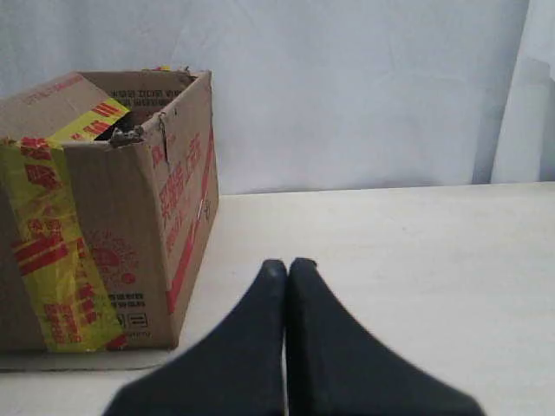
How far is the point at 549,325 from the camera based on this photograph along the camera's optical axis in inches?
16.56

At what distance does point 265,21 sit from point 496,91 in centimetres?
37.9

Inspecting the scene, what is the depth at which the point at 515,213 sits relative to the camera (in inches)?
24.76

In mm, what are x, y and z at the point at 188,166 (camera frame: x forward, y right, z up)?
(454, -93, 26)

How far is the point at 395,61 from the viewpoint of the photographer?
65.5 cm

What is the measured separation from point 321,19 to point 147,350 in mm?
491

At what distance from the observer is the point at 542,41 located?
0.63m

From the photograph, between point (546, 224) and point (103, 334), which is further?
point (546, 224)

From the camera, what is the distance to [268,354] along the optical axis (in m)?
0.07

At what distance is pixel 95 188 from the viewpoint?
33.4 centimetres

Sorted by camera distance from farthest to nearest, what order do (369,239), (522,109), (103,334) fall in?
1. (522,109)
2. (369,239)
3. (103,334)

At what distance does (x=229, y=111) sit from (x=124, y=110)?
0.16m

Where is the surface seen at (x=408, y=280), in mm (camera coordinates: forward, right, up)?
(494, 151, -102)

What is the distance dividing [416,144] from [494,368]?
412 mm

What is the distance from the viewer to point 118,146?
319 millimetres

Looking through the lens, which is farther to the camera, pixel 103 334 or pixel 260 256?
pixel 260 256

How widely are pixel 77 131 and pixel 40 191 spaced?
0.543 ft

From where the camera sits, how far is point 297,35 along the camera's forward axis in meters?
0.63

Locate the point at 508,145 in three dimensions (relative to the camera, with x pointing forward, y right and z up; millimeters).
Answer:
(710, 382, 76)

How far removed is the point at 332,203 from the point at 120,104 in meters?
0.35

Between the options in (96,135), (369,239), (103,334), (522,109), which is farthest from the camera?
(522,109)

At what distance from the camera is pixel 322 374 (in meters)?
0.06

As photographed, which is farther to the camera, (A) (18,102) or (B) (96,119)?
(B) (96,119)
